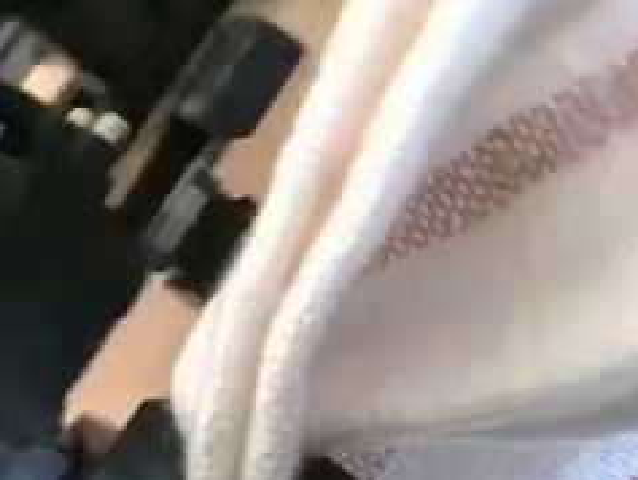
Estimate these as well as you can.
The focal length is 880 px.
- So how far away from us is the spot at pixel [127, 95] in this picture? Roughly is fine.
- From the lens, the spot at pixel [127, 95] is about 43 cm away.
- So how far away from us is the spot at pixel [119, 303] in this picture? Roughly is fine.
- From the lens, the spot at pixel [119, 303] is about 17 cm away.
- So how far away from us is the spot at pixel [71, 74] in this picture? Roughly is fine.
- From the lens, the spot at pixel [71, 74] is about 43 cm away.
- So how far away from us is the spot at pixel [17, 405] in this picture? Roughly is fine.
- From the lens, the spot at pixel [17, 405] is about 16 cm away.
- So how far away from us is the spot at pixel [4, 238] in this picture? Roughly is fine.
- From the lens, the spot at pixel [4, 238] is about 16 cm away.
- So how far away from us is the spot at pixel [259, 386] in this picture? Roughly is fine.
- From the lens, the spot at pixel [259, 386] is about 8 cm away.
